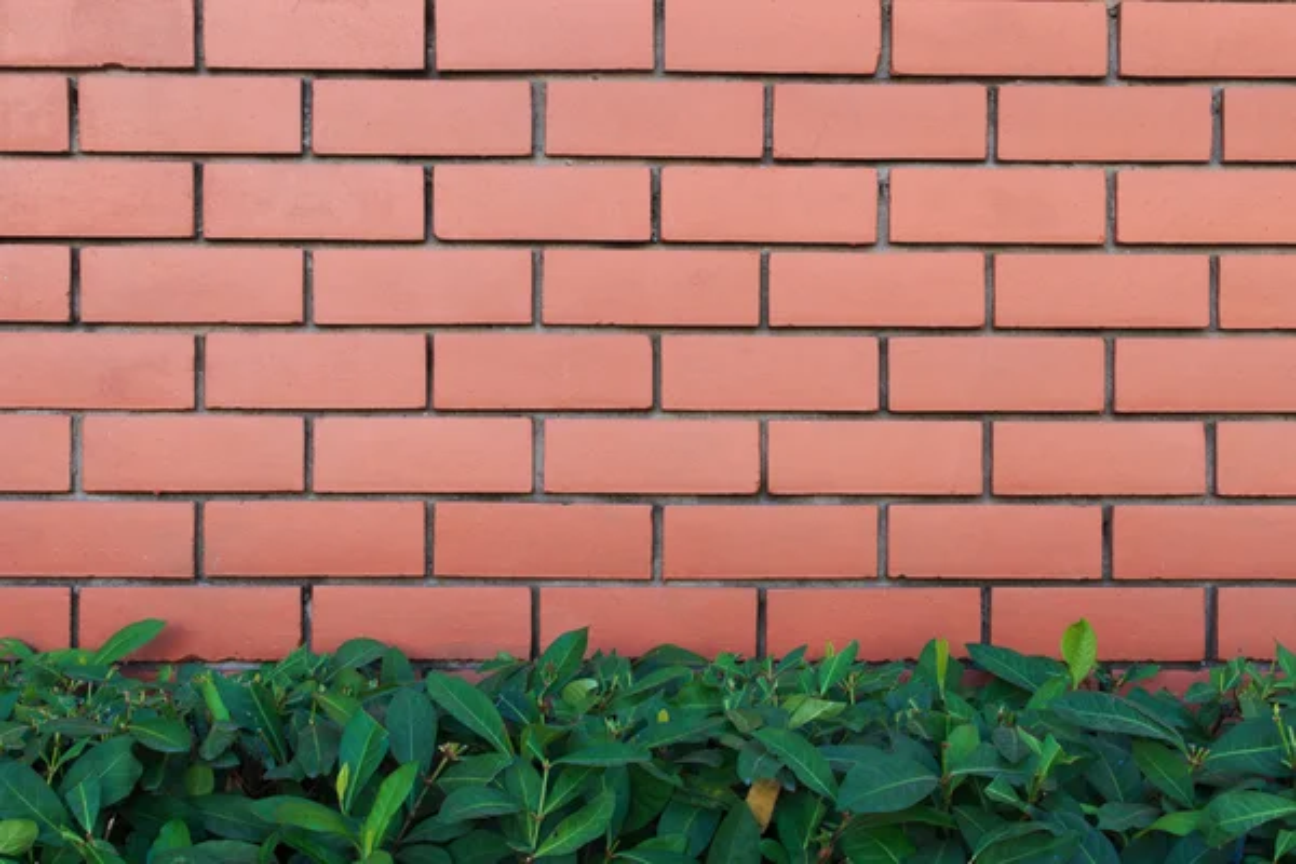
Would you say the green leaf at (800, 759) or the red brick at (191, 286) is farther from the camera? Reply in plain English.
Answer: The red brick sits farther back.
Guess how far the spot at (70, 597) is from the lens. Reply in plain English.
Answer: Close to 1.7 meters.
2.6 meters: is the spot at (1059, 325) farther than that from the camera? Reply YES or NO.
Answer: NO
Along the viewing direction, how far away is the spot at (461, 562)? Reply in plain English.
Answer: Depth: 1.7 meters.
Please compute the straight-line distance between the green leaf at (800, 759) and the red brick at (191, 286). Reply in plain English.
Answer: It comes to 0.8 meters.
